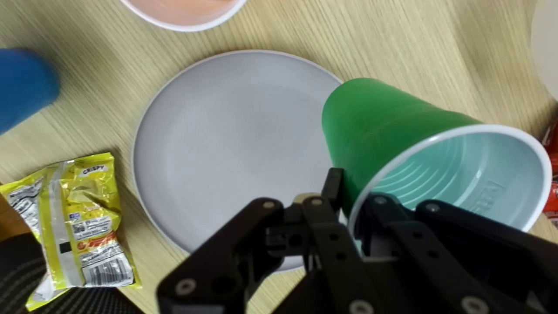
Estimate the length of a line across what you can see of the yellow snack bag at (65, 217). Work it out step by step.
Actual span ~ 12.9 cm
Edges: (54, 163), (80, 286)
Apparent span = sqrt((80 - 54)**2 + (286 - 163)**2) = 126 px
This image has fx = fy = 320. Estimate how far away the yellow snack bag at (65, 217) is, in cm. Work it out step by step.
Depth = focal length * actual span / apparent span = 320 * 12.9 / 126 = 32.8 cm
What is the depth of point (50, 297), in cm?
31.3
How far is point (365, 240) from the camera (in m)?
0.133
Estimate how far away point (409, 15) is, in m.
0.292
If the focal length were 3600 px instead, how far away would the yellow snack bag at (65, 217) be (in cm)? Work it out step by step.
Depth = focal length * actual span / apparent span = 3600 * 12.9 / 126 = 368.6 cm
